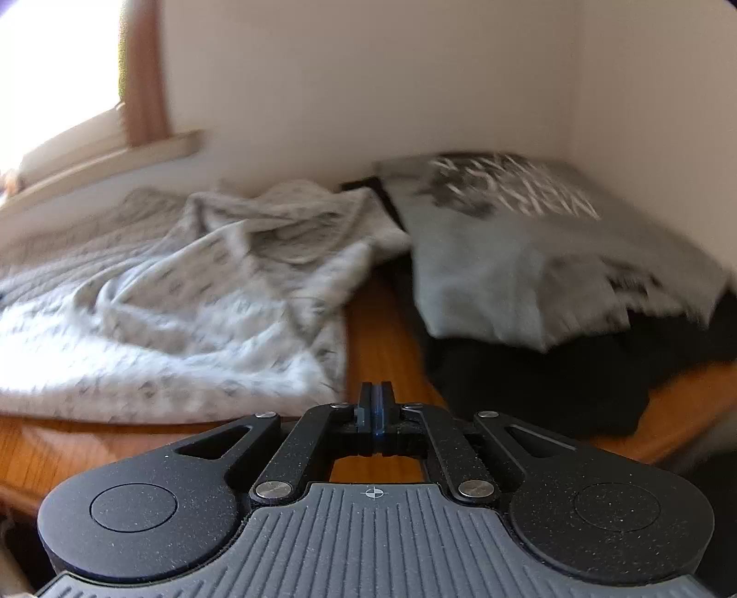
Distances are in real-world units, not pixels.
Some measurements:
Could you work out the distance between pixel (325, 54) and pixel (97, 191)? 35.8 centimetres
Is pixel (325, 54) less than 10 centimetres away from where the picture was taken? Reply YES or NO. NO
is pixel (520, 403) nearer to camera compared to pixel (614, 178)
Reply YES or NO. YES
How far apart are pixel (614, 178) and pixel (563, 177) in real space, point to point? 10.1 centimetres
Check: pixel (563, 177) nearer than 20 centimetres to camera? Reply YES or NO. NO
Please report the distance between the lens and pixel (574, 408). 16.0 centimetres
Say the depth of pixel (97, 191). 33.9 centimetres
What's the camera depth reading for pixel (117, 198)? 35.1 centimetres
